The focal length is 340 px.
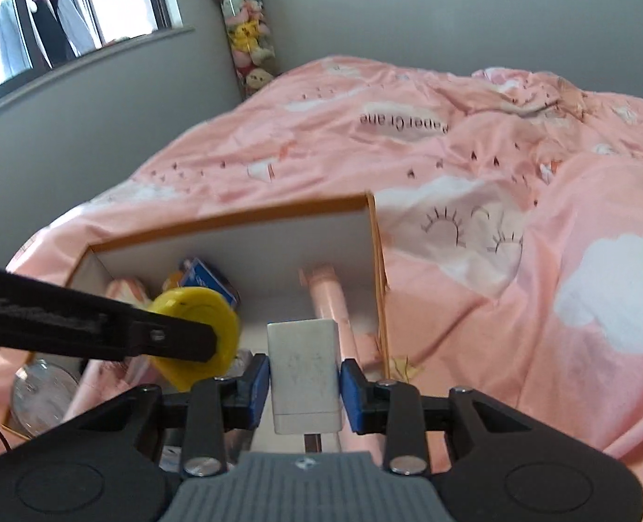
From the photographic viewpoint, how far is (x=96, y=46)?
4.454ft

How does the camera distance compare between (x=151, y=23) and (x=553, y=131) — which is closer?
(x=553, y=131)

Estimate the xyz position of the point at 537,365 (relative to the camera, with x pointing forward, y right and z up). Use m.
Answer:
(0.215, 0.161, -0.075)

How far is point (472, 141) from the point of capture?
534 mm

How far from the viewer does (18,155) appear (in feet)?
3.159

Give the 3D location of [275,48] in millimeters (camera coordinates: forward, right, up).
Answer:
(1992, -282, 1405)

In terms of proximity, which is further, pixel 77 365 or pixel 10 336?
pixel 77 365

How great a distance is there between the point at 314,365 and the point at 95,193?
162.1 cm

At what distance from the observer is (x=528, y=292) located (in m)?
0.285

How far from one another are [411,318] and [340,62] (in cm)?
112.6

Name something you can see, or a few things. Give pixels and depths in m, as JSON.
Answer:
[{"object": "white charger", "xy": [304, 374], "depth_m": 0.139}, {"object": "pink duvet", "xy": [523, 201], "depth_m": 0.400}]

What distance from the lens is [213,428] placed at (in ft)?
0.215

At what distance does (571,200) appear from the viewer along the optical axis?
0.323m

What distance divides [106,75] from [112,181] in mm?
532

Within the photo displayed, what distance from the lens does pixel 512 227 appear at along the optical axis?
37.5 centimetres

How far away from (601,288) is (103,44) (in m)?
2.180

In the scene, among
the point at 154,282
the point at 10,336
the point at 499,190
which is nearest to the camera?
the point at 10,336

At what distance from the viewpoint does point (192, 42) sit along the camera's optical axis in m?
1.636
